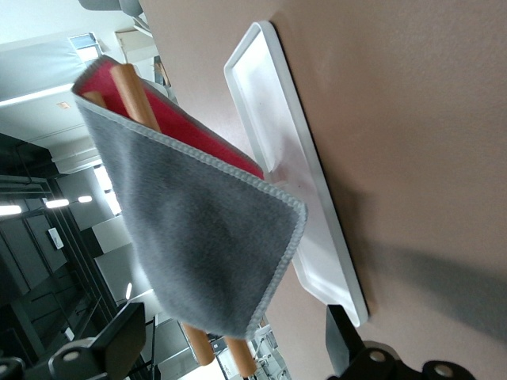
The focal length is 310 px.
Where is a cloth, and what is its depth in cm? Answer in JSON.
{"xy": [217, 233], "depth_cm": 19.1}
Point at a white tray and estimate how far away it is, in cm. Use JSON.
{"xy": [257, 74], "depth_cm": 23.8}
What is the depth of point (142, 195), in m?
0.200
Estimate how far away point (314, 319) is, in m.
0.358
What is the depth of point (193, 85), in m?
0.445
